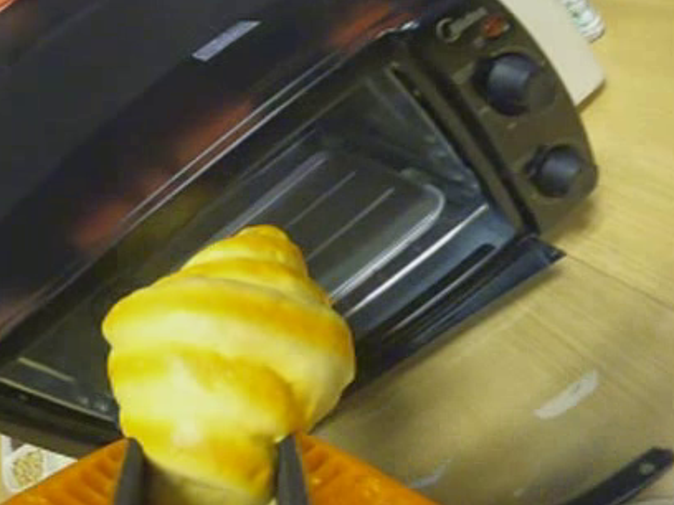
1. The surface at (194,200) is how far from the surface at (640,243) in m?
0.240
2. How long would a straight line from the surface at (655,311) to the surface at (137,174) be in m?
0.270
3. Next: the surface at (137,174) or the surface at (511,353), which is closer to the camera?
surface at (137,174)
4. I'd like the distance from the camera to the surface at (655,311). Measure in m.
0.244
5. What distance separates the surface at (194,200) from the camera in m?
0.211
